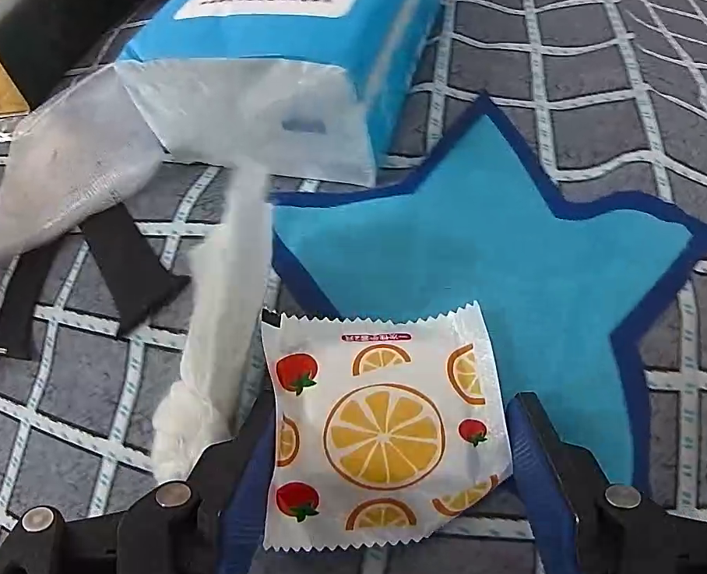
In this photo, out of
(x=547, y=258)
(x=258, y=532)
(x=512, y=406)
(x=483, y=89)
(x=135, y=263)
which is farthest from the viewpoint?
(x=483, y=89)

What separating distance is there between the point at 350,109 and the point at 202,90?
5.0 centimetres

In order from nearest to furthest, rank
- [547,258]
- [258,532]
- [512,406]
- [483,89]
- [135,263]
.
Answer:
[258,532] → [512,406] → [547,258] → [135,263] → [483,89]

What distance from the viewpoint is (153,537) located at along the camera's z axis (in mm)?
65

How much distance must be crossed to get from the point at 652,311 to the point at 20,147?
290 mm

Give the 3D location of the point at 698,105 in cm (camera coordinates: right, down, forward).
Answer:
(14.9, -8.0, 15.8)

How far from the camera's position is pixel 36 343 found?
15.4cm

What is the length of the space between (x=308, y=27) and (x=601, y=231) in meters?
0.109

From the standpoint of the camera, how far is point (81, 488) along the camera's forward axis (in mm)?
126

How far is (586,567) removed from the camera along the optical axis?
6.0 centimetres

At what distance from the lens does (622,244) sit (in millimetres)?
131

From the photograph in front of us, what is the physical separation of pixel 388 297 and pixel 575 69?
136 millimetres

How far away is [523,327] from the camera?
0.126 m

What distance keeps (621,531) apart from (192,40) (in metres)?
0.168

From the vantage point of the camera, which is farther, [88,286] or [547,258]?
[88,286]

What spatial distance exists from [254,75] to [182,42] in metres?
0.031

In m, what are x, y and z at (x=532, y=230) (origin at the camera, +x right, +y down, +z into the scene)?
(0.056, -0.018, 0.142)

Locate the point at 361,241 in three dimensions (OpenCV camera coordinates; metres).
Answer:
(0.003, -0.014, 0.150)

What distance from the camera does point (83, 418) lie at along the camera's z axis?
138mm

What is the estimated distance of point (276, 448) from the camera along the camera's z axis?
0.112m

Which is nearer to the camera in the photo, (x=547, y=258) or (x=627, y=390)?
(x=627, y=390)

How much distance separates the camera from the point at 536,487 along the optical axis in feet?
0.289
